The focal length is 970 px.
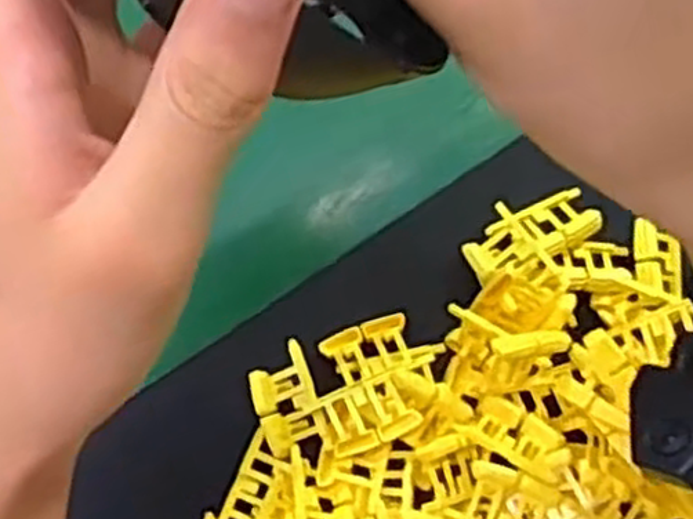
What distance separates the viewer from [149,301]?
0.184m

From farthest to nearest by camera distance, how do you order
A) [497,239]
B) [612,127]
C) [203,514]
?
[497,239] > [203,514] > [612,127]

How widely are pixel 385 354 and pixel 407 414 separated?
0.095 ft

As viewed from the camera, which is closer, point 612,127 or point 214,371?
point 612,127

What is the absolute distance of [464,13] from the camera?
20.2 centimetres

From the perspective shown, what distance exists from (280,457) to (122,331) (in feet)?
0.658

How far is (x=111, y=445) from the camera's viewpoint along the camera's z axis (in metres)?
0.359

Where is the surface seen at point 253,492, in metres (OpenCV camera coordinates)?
(-0.037, 0.092, 0.375)

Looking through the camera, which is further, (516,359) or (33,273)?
(516,359)

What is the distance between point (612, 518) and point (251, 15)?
0.274 m

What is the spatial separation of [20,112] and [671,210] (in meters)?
0.142

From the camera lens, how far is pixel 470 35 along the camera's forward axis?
0.205 m

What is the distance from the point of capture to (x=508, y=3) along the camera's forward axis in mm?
197

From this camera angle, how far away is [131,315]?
0.183 metres

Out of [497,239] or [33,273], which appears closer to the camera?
[33,273]

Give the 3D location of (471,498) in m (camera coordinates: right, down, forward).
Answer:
(0.047, 0.092, 0.370)

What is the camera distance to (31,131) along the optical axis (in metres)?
0.177

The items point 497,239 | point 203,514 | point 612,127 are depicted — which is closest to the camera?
point 612,127

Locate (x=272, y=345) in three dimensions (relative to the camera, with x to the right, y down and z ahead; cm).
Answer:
(-3.0, 3.5, 39.1)

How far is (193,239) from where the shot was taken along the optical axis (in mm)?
183

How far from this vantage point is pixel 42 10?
0.179 metres

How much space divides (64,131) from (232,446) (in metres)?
0.221

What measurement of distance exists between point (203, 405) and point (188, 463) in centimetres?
2.4
